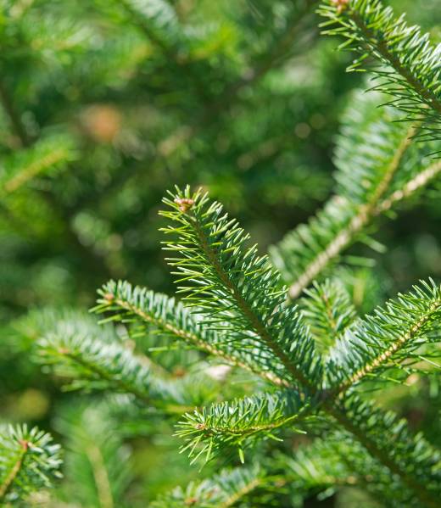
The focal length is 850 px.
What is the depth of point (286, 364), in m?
0.468
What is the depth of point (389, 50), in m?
0.429
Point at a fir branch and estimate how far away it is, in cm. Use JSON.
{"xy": [237, 287], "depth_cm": 44.1}
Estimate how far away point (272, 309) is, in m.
0.455
